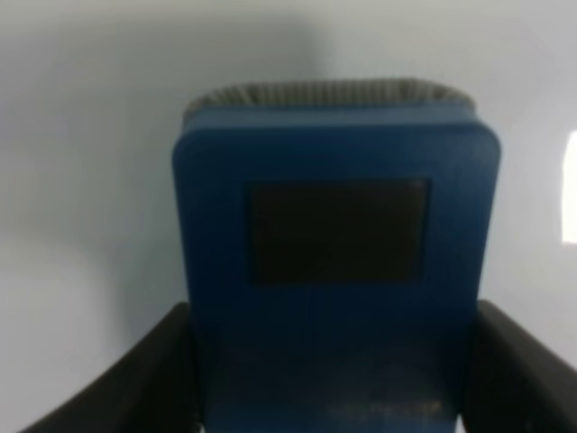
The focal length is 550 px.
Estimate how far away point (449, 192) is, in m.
0.09
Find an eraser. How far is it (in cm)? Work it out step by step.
Position in the image: (335, 270)
Endpoints: (184, 256), (482, 256)
Size in the image = 482 - 184 = 298 px
Actual size ≈ 5.2 cm
Distance from the camera = focal length × actual size / size in the image = 550 × 5.2 / 298 = 9.6 cm
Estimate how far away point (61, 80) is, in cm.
12.9
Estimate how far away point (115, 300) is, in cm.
14.7
